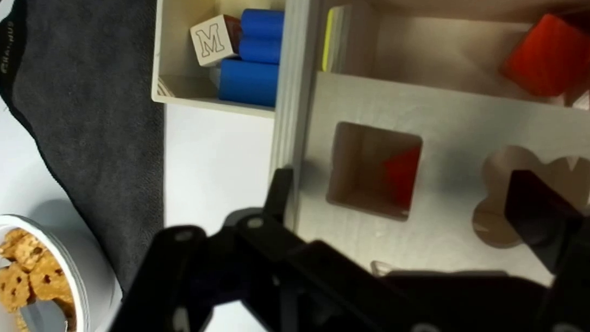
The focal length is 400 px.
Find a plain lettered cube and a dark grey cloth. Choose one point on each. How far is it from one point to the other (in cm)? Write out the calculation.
Plain lettered cube: at (215, 33), depth ≈ 28.8 cm
Dark grey cloth: at (85, 108), depth ≈ 36.9 cm
Gap across the image ≈ 15.0 cm
Depth gap = 36.9 - 28.8 = 8.1 cm
Straight-line distance = √(gap across the image² + depth gap²) = √(15.0² + 8.1²) = 17.0 cm
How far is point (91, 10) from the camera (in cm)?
35.2
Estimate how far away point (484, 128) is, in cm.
14.4
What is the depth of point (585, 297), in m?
0.079
